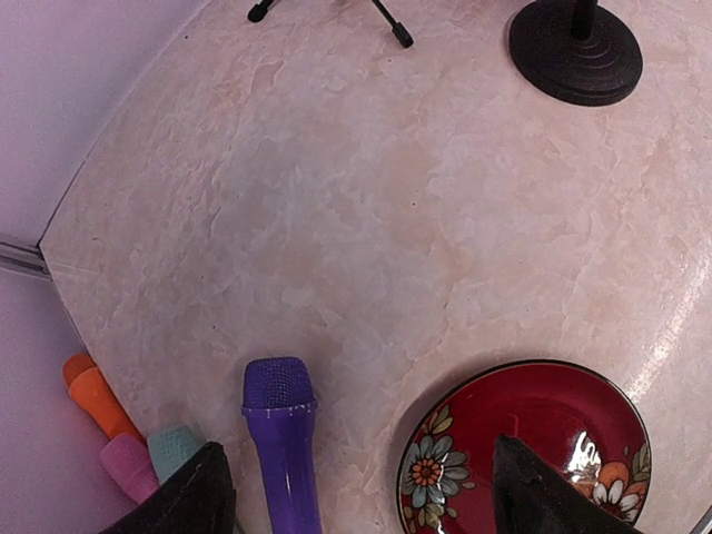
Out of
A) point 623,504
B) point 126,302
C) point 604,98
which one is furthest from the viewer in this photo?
point 126,302

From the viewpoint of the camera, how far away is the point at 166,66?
1.288ft

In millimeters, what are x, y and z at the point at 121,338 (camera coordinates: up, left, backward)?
(-68, 225, -325)

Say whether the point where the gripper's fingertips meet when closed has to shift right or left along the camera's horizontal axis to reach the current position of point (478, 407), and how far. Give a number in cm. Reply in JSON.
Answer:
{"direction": "right", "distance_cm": 7.1}

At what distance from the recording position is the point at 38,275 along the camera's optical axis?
16.85 inches

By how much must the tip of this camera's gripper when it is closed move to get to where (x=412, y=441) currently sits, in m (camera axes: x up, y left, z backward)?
(-0.052, -0.031, -0.122)

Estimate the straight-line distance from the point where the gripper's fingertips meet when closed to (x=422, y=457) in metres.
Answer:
0.14

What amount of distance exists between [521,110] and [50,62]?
495 millimetres

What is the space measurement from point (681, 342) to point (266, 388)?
0.27 metres

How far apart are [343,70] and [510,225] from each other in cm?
19.2

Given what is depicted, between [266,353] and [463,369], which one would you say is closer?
[463,369]

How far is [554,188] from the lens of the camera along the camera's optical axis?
23.8 cm

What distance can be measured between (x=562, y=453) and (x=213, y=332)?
0.866 ft

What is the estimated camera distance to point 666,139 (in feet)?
0.71

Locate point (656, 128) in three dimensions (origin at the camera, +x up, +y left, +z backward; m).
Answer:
(0.104, -0.223, -0.221)

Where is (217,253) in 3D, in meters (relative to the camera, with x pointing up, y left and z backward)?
(0.012, 0.114, -0.308)

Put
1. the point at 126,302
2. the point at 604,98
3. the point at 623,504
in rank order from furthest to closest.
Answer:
the point at 126,302 → the point at 604,98 → the point at 623,504

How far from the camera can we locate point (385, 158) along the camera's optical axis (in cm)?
27.9

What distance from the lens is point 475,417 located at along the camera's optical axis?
0.711ft

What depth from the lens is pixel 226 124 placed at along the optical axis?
33.6 centimetres

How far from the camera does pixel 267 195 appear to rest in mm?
304

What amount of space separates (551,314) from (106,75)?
53.9cm

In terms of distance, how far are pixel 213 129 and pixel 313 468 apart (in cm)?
30.2

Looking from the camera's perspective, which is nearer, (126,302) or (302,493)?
(302,493)

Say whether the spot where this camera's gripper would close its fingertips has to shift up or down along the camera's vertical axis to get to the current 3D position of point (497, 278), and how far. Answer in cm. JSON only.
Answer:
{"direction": "up", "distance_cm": 4.4}

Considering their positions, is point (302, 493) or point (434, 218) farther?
point (434, 218)

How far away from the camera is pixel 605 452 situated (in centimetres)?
18.8
